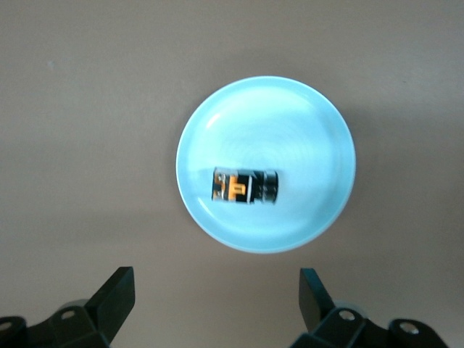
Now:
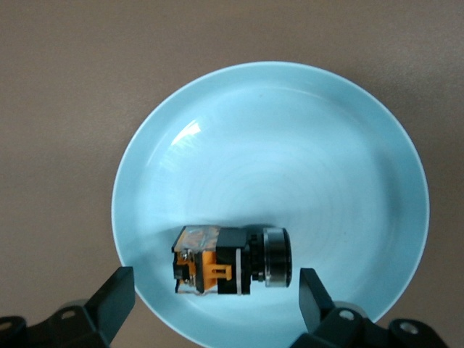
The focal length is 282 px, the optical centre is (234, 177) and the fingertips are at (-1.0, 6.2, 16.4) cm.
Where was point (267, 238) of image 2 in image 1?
[266, 175]
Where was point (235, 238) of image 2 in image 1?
[248, 172]
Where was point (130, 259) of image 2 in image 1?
[182, 181]
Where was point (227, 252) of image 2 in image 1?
[244, 177]
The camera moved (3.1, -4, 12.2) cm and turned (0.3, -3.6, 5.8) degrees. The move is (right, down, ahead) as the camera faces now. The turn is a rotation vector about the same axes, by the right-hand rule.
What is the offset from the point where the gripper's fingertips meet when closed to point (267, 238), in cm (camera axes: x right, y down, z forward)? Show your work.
Same point in image 1: (266, 175)
Lens distortion: small
With the camera's turn undone = (266, 175) rotated by (-0.3, 3.6, -5.8) degrees = (284, 172)
Parallax in y = 172 − 238 = -66 px
Pixels from centre = 172 − 177 = -5 px
Depth = (focal length × move down − pixels from centre × move ahead) ÷ parallax = (282 × (-4) − (-5) × 12.2) ÷ (-66) = (-1128 − (-61)) ÷ (-66) = -1067 ÷ (-66) = 16.2 cm
Right of the camera = (x − centre x) × depth ÷ focal length = (267 − 234) × 16.2 ÷ 282 = 1.9 cm
Down from the camera = (y − centre y) × depth ÷ focal length = (238 − 177) × 16.2 ÷ 282 = 3.5 cm
From the fingertips = (right, down, depth) − fingertips = (1.9, 3.5, 16.2) − (-1.0, 6.2, 16.4) = (2.9, -2.7, -0.2) cm
Between the fingers? no
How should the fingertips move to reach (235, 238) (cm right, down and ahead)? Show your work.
Same point in image 1: (248, 172)
Lens distortion: small
With the camera's turn undone = (248, 172) rotated by (-0.3, 3.6, -5.8) degrees = (265, 171)
Parallax in y = 171 − 238 = -67 px
Pixels from centre = 171 − 177 = -6 px
Depth = (focal length × move down − pixels from centre × move ahead) ÷ parallax = (282 × (-4) − (-6) × 12.2) ÷ (-67) = (-1128 − (-73.2)) ÷ (-67) = -1054.8 ÷ (-67) = 15.7 cm
Right of the camera = (x − centre x) × depth ÷ focal length = (235 − 234) × 15.7 ÷ 282 = 0.1 cm
Down from the camera = (y − centre y) × depth ÷ focal length = (238 − 177) × 15.7 ÷ 282 = 3.4 cm
From the fingertips = (right, down, depth) − fingertips = (0.1, 3.4, 15.7) − (-1.0, 6.2, 16.4) = (1.1, -2.8, -0.7) cm
Between the fingers? no
